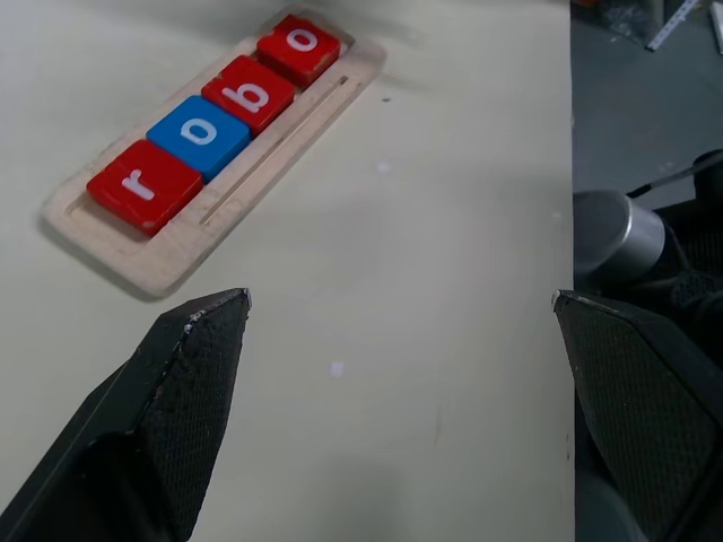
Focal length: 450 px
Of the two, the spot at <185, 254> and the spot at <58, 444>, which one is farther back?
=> spot at <185, 254>
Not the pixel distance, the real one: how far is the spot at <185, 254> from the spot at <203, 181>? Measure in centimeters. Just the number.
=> 3.3
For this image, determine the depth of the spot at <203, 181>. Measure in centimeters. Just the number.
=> 17.9
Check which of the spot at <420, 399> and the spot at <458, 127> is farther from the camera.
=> spot at <458, 127>
